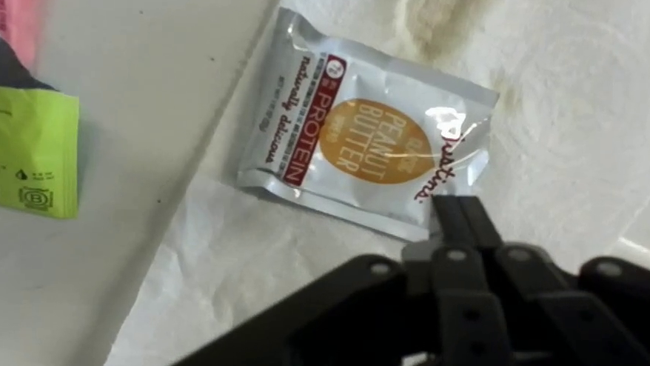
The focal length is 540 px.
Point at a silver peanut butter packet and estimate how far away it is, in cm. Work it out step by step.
Pixel: (371, 139)
Edge pixels: (258, 94), (481, 171)
Apparent size = sqrt((481 - 258)**2 + (171 - 94)**2) = 236 px
Real size ~ 9.6 cm
Depth = focal length * real size / apparent size = 540 * 9.6 / 236 = 22.0 cm
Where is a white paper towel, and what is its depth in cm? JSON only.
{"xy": [619, 76], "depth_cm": 22.9}
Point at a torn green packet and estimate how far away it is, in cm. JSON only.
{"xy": [15, 143], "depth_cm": 19.1}
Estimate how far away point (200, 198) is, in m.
0.23
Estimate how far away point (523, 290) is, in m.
0.11
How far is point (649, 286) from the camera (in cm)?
11.5
